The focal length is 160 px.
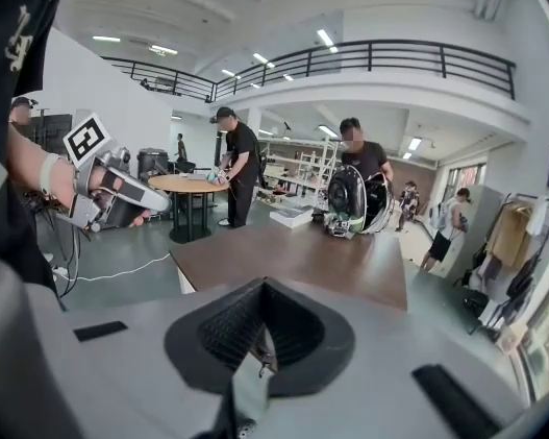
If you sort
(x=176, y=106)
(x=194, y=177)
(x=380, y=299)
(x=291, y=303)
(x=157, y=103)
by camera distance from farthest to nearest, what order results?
1. (x=176, y=106)
2. (x=157, y=103)
3. (x=194, y=177)
4. (x=380, y=299)
5. (x=291, y=303)

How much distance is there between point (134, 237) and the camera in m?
1.65

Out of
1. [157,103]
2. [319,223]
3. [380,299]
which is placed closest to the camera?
[380,299]

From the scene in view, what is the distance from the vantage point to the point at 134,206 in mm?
192

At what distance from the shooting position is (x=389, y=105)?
1.89 meters

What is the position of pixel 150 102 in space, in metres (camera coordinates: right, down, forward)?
(-2.615, -2.423, 2.202)

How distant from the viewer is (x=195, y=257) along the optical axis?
0.53 metres

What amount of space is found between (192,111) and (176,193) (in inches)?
170.97

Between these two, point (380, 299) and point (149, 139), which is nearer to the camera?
point (380, 299)

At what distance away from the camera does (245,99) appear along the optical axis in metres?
3.53

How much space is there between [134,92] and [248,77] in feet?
10.51

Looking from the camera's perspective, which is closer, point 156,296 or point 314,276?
point 314,276

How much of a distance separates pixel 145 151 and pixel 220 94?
4236mm

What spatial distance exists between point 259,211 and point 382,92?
322.5 centimetres

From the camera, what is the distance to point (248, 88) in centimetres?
376.4

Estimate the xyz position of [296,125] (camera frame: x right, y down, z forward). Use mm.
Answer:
(784, -3174, 4776)

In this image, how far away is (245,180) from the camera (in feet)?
6.37

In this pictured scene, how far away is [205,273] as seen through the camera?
47.5cm

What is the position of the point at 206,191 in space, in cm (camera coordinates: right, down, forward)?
(-67.4, -27.4, 145.7)

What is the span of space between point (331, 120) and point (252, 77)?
104.24 inches

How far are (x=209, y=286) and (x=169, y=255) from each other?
5.027 feet

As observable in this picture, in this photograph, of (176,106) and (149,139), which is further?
(176,106)

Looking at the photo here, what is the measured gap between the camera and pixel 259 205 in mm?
3775
